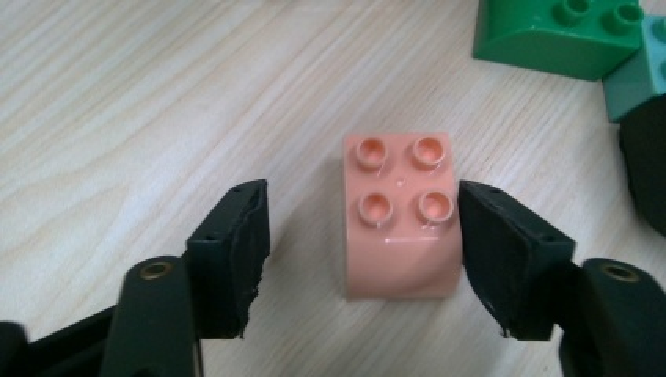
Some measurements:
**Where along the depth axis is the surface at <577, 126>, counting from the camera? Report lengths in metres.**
0.124 metres

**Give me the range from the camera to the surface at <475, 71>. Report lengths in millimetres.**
131 millimetres

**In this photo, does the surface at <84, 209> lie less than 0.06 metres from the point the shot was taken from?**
no

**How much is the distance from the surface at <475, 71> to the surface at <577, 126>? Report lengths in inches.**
1.7 inches

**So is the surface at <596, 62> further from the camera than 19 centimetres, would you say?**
no

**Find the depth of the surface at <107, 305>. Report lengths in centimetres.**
10.7 centimetres

